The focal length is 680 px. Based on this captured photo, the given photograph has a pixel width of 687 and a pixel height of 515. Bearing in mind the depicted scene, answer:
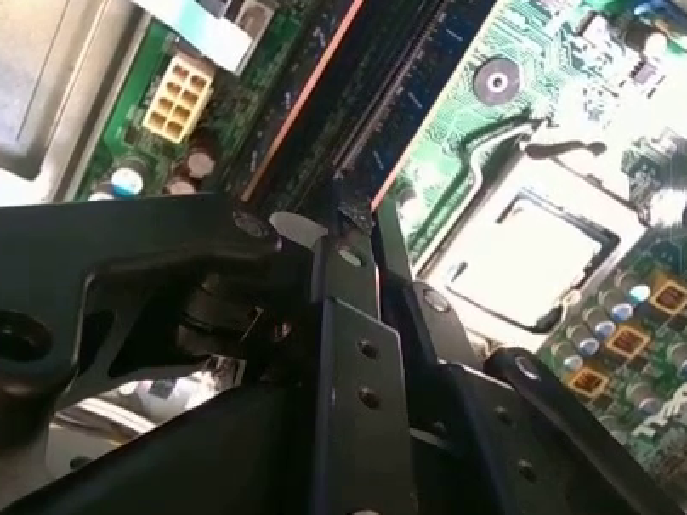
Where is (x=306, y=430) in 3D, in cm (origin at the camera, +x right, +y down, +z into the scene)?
(-0.4, 2.0, 7.6)

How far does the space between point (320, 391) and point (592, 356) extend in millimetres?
154

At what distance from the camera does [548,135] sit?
177mm

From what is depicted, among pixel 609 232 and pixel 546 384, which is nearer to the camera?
pixel 546 384

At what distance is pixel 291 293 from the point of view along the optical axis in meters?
0.112

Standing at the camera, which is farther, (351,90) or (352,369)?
(351,90)

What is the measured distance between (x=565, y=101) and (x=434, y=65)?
0.042 meters

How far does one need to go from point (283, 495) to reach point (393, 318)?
2.36 inches

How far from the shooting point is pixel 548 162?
0.177 m

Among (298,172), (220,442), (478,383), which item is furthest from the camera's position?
(298,172)

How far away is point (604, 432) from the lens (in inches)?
4.27

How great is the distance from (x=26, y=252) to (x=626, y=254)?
0.164 m

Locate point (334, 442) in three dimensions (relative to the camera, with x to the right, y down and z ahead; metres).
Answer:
(-0.001, 0.020, 0.072)

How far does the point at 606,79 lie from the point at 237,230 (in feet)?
0.363

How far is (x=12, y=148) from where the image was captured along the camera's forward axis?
0.185 m

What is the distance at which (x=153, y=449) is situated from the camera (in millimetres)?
70

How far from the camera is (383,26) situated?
155mm

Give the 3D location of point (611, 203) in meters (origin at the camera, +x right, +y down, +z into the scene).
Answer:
(0.073, -0.015, 0.184)

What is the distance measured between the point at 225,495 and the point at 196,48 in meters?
0.107

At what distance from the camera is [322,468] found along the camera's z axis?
6.8cm

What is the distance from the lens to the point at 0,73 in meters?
0.175

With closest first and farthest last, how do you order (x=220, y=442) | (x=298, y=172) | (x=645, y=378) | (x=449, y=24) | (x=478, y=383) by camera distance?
(x=220, y=442) → (x=478, y=383) → (x=449, y=24) → (x=298, y=172) → (x=645, y=378)

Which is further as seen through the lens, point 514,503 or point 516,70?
point 516,70
